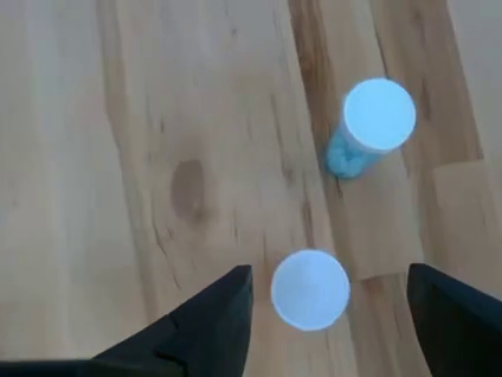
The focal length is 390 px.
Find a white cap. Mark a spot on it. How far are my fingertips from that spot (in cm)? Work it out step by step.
Where the fingertips would meet: at (337, 279), depth ≈ 10.9 cm
White cap: at (309, 280), depth ≈ 12.9 cm
Forward = object depth - fingertip depth = 12.9 - 10.9 = 2.0 cm
Right of the fingertips ≈ -0.7 cm
Down from the fingertips ≈ 0.4 cm
Straight-line distance = √(forward² + right² + down²) = √(2.0² + (-0.7)² + 0.4²) = 2.2 cm
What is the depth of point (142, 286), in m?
0.184
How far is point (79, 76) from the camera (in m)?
0.192
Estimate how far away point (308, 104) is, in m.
0.201
